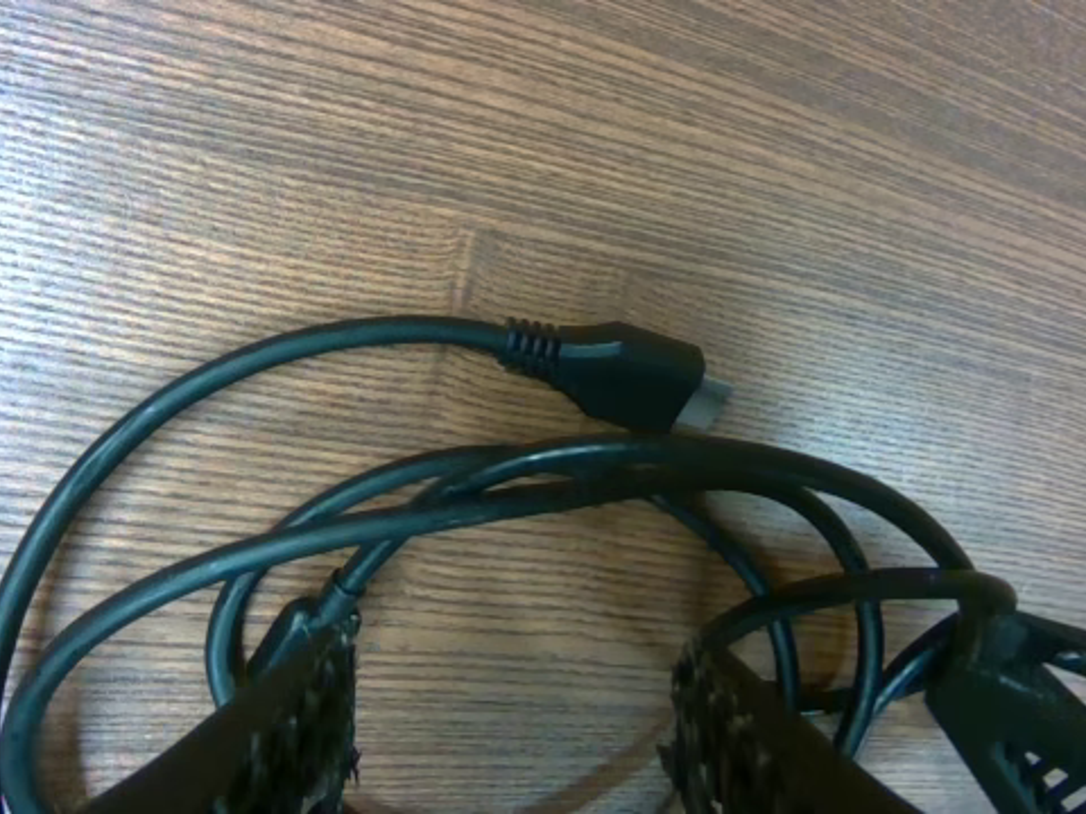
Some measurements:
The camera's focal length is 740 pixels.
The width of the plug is 21 mm.
